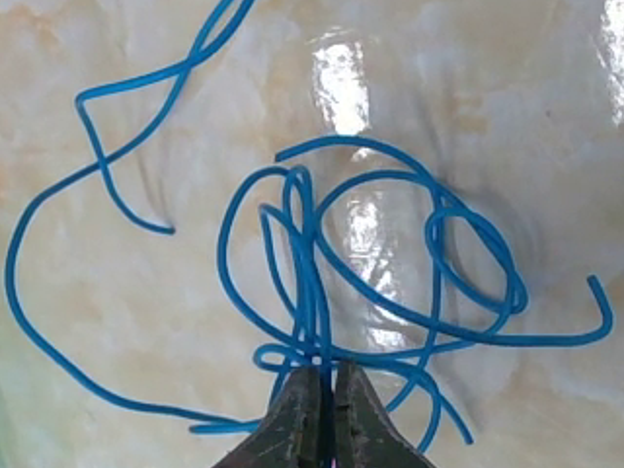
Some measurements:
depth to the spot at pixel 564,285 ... 15.7 cm
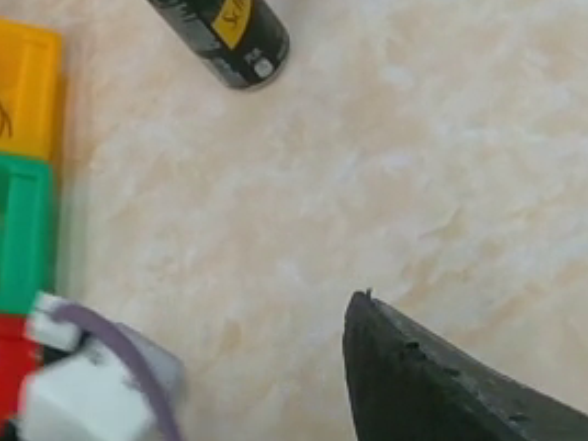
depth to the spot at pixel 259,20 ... 54.4 cm
